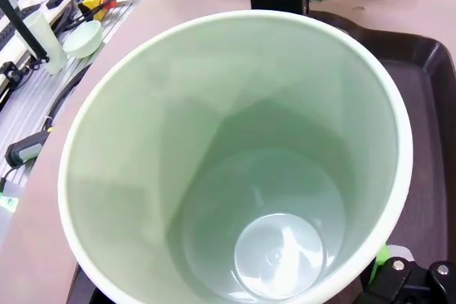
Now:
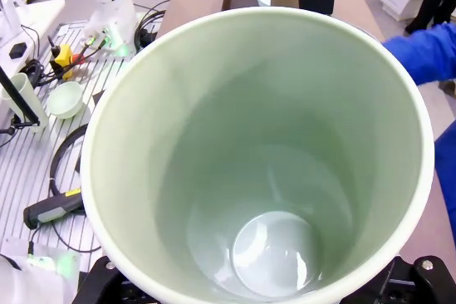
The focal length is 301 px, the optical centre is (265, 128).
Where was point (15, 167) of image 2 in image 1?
[25, 107]
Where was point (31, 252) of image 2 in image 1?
[0, 190]
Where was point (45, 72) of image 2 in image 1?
[75, 17]
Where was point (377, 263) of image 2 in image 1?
on the gripper
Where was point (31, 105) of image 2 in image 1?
[44, 41]
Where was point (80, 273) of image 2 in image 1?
hidden
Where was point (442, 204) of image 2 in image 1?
out of view
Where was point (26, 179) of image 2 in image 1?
[29, 119]
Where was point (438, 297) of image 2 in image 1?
on the gripper
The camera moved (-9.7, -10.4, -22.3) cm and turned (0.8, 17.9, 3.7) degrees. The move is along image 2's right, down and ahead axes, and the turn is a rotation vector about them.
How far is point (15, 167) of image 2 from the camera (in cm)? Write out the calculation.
Match in image 1: (25, 107)
Lens distortion: too large to triangulate
Depth ≈ 59.7 cm
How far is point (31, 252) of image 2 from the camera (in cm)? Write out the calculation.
Match in image 1: (0, 190)
Lens distortion: too large to triangulate
Depth ≈ 44.6 cm
